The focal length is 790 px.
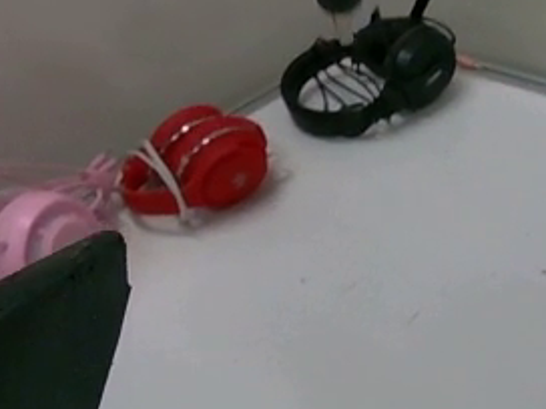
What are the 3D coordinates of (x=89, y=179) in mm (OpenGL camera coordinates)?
(-169, 25, -763)

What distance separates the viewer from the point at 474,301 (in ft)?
1.891

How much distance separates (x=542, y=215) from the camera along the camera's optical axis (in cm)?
63.3

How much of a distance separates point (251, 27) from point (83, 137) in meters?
0.244

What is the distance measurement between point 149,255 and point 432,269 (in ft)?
0.849

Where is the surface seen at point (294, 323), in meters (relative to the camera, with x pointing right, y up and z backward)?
(0.018, -0.090, -0.610)

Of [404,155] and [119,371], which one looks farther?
[404,155]

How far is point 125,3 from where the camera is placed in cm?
86.6

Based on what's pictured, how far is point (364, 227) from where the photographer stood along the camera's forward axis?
681mm

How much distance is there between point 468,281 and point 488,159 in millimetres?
168

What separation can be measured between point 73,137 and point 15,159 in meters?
0.065

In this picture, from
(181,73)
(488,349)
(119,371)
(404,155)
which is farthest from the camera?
(181,73)

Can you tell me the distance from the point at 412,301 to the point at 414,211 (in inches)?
4.42

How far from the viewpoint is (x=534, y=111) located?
764 millimetres

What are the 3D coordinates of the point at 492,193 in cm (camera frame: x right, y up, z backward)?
(19.2, 1.0, -67.2)

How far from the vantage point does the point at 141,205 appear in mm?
744

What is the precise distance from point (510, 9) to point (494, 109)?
133 millimetres

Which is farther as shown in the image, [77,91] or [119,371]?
[77,91]

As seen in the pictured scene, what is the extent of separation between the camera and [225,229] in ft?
2.393

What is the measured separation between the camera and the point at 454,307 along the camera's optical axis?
57.6cm

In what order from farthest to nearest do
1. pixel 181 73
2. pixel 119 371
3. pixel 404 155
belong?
pixel 181 73
pixel 404 155
pixel 119 371

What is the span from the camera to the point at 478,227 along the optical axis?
0.642m
